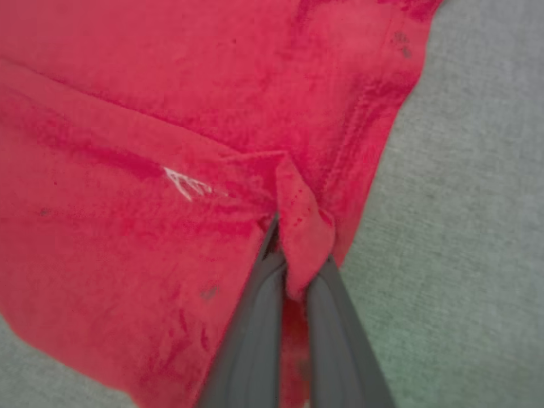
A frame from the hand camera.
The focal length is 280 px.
Depth estimate for the worktop at (x=438, y=351), please. Answer: 0.095 metres.
Quick one: depth of the surface at (x=510, y=124)? Answer: 0.106 metres.
I need the actual distance from the surface at (x=255, y=89) to the worktop at (x=438, y=351), not the on-screen one. Answer: 0.121 metres.
Quick one: depth of the surface at (x=423, y=371)? Answer: 0.095 metres.
